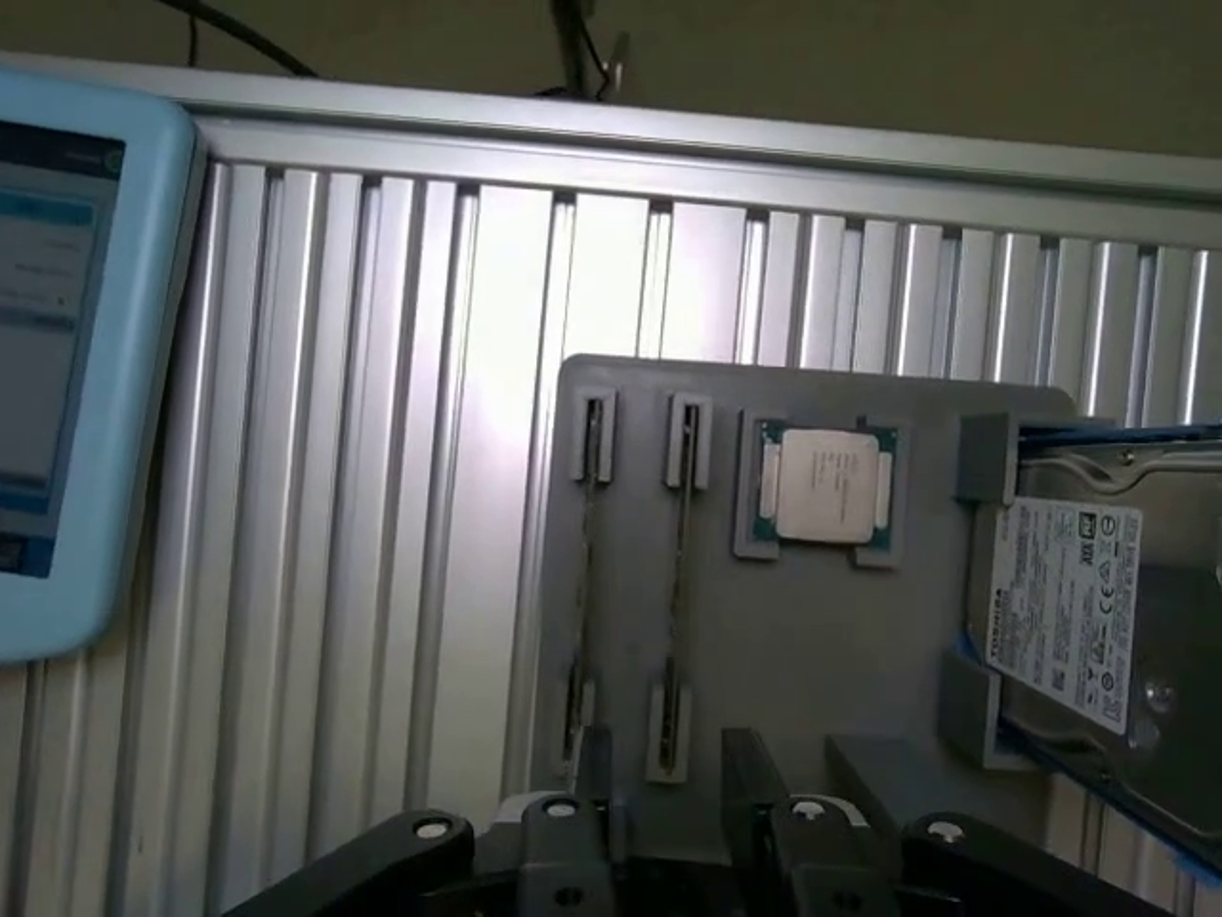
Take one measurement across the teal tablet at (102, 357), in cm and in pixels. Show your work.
Actual size ≈ 20.1 cm
Edge pixels: (102, 88), (102, 629)
Apparent size = 629 - 88 = 541 px
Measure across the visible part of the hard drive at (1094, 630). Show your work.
Actual size ≈ 10.7 cm
Edge pixels: (1094, 430), (1094, 789)
Apparent size = 789 - 430 = 359 px
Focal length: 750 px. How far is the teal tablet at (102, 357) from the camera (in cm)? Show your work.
Depth = focal length * actual size / apparent size = 750 * 20.1 / 541 = 27.9 cm
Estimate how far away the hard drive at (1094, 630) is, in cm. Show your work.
Depth = focal length * actual size / apparent size = 750 * 10.7 / 359 = 22.4 cm
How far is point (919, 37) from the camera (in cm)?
119.4
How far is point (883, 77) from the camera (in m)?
1.19
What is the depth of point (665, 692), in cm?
28.6
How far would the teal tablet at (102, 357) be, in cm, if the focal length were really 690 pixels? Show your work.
Depth = focal length * actual size / apparent size = 690 * 20.1 / 541 = 25.6 cm
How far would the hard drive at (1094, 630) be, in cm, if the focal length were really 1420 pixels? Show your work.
Depth = focal length * actual size / apparent size = 1420 * 10.7 / 359 = 42.3 cm
